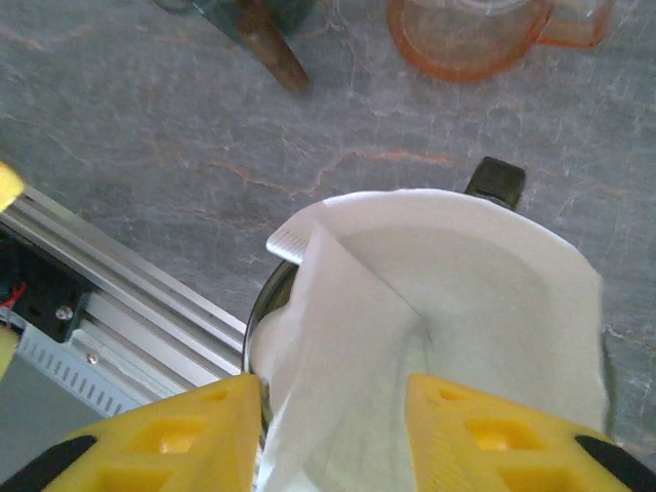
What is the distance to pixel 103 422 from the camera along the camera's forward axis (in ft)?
0.224

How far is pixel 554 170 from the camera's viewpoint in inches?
10.51

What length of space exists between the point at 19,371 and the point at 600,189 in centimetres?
54.9

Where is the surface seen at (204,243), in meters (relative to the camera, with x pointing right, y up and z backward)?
(-0.109, -0.001, -0.341)

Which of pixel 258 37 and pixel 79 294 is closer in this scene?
pixel 258 37

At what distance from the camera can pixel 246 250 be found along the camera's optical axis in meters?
0.331

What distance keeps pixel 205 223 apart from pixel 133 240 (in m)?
0.076

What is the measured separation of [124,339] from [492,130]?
36.2 centimetres

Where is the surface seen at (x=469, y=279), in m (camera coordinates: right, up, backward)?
(0.039, -0.010, -0.113)

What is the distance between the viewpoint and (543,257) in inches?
3.72

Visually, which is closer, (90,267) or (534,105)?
(534,105)

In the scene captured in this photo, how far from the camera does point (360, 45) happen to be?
0.954 ft

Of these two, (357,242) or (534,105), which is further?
(534,105)

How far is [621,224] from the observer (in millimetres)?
260

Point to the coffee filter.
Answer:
(451, 287)

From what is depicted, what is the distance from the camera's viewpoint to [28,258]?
37.8 centimetres

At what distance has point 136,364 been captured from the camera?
0.372 metres

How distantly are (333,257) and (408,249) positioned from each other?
2.0cm
